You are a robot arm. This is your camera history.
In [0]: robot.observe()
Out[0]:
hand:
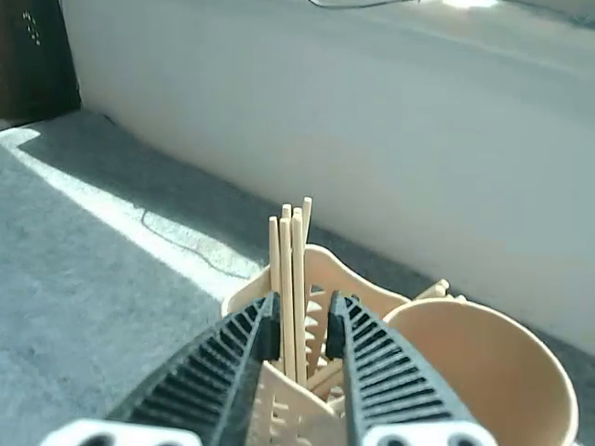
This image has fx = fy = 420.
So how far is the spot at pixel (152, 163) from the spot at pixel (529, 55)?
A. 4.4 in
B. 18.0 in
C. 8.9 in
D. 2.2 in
B
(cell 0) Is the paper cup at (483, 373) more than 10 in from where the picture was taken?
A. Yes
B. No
B
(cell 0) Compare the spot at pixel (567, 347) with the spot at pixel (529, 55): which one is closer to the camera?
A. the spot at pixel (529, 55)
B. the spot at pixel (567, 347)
A
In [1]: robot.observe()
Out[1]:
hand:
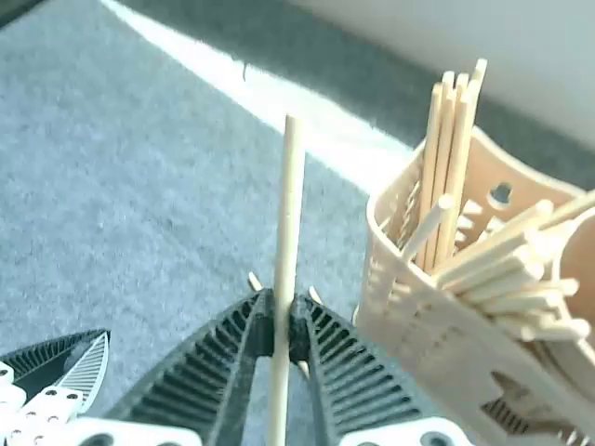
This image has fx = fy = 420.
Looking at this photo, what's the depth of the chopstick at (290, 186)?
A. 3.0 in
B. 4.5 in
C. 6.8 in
B
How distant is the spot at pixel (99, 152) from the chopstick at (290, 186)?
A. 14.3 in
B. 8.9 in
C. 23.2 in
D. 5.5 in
A
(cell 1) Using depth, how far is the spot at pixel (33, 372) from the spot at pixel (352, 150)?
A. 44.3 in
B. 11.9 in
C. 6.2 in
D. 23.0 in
B
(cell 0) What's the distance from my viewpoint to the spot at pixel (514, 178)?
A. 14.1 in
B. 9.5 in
A
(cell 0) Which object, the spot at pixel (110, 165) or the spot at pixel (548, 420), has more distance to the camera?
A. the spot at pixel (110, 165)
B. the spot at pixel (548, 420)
A
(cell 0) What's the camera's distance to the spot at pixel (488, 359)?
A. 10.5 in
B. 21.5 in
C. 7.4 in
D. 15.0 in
C
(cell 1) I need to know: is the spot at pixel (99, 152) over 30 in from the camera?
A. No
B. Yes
A
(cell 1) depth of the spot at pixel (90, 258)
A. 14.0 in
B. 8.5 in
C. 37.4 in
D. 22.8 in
A
